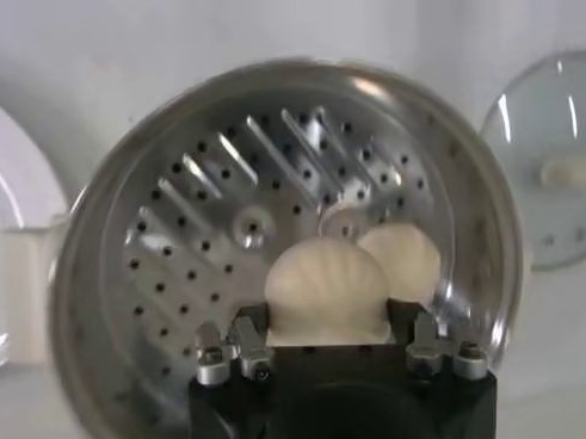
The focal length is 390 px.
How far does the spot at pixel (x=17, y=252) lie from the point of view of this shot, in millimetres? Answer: 229 millimetres.
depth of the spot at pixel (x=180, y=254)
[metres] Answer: 0.292 metres.
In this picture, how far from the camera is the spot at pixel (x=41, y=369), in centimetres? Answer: 44.2 centimetres.
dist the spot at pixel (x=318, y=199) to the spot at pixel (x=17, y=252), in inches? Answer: 7.5 inches.
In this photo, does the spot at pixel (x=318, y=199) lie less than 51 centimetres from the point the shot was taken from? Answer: Yep.
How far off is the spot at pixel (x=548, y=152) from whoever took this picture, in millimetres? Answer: 499 millimetres.
